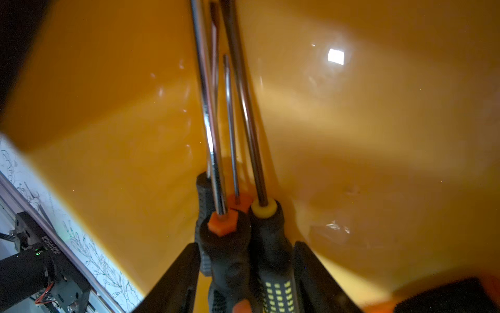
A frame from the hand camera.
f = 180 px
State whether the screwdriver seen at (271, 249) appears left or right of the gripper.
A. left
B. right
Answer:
B
